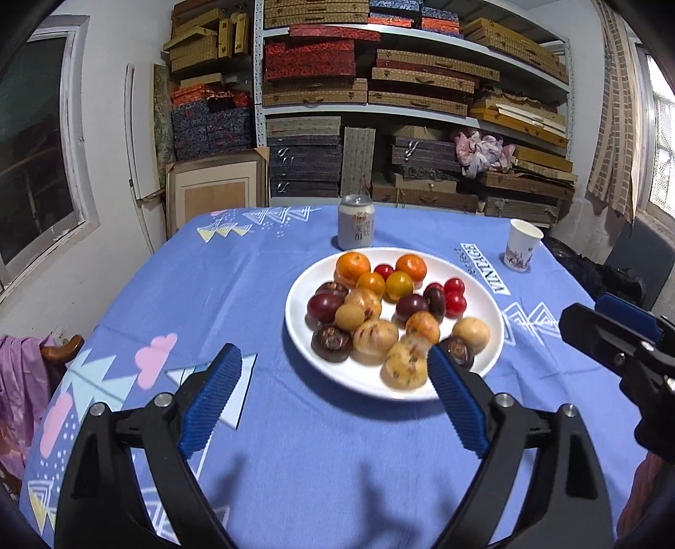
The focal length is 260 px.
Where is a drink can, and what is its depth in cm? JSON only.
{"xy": [355, 210], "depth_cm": 41.8}
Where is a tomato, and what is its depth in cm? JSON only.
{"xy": [455, 303], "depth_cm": 29.8}
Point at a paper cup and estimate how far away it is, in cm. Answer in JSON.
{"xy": [526, 237], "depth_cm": 36.8}
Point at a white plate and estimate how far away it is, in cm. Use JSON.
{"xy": [312, 279], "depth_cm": 34.7}
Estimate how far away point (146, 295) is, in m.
0.343
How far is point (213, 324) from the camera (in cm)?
30.5
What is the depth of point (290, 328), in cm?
25.4
